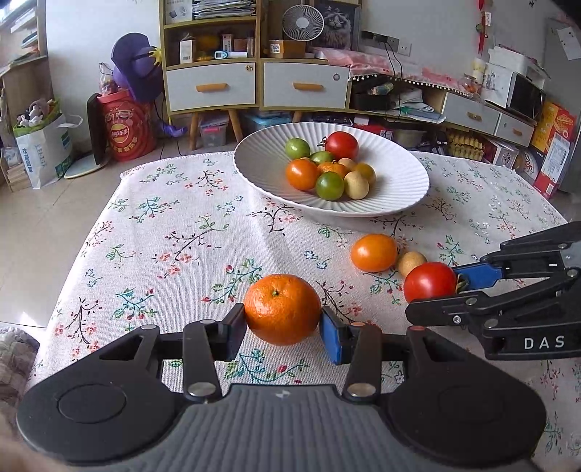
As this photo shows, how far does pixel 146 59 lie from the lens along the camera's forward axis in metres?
0.797

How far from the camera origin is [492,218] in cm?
28.1

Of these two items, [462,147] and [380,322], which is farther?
[462,147]

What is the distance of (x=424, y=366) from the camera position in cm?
6.3

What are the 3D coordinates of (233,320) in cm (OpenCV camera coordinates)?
(-2.3, 3.3, 12.1)

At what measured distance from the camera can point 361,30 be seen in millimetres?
986

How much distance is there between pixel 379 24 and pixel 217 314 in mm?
1526

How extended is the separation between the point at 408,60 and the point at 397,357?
1615 millimetres

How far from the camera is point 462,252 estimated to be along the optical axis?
0.740 ft

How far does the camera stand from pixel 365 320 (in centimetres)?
17.8

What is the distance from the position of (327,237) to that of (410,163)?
0.487 feet

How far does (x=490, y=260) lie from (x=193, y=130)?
1177 mm

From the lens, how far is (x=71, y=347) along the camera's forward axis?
145 mm

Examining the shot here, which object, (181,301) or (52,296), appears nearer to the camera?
(181,301)

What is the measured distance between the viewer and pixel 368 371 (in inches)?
2.59

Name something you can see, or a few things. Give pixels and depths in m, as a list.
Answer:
- floral tablecloth [174, 232]: 0.237 m
- white ribbed plate [407, 196]: 0.231 m

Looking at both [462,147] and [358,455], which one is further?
[462,147]

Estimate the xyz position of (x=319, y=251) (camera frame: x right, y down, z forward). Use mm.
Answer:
(31, 2, 225)
